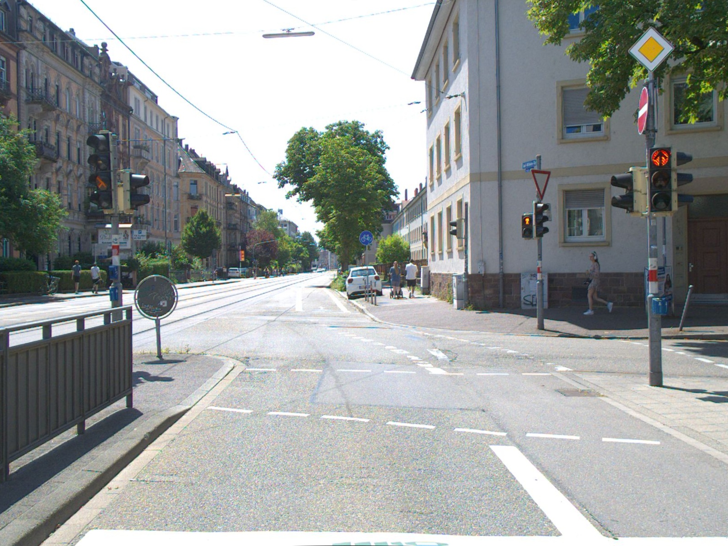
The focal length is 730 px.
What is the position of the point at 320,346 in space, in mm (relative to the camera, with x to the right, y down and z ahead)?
(-838, 1346, 13998)

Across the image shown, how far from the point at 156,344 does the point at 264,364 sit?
11.9 feet

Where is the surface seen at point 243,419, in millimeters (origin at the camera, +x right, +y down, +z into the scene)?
(-1237, 1435, 7541)

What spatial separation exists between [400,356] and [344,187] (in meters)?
39.8

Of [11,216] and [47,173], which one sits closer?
[11,216]

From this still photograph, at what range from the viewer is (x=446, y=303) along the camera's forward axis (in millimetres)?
27000

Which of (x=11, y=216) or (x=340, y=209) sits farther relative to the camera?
(x=340, y=209)

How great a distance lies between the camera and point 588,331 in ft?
57.2

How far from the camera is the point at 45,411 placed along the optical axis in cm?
539

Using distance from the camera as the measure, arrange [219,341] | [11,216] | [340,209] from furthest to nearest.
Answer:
[340,209] → [11,216] → [219,341]

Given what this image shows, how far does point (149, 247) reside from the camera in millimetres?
69662

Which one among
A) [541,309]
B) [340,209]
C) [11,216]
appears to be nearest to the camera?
[541,309]

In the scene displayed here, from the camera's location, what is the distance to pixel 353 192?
173 feet

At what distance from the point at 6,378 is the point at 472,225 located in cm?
1962

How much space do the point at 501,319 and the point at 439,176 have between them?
11.2 metres

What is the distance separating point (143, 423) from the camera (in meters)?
6.66

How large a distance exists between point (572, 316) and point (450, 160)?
8915mm

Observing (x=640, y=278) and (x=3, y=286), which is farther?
(x=3, y=286)

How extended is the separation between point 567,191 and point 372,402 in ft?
51.8

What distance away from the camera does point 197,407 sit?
8.17 meters

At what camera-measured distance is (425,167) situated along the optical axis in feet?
116

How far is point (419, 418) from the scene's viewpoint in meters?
7.73

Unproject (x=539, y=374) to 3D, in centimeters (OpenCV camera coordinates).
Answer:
(261, 143, 1099)
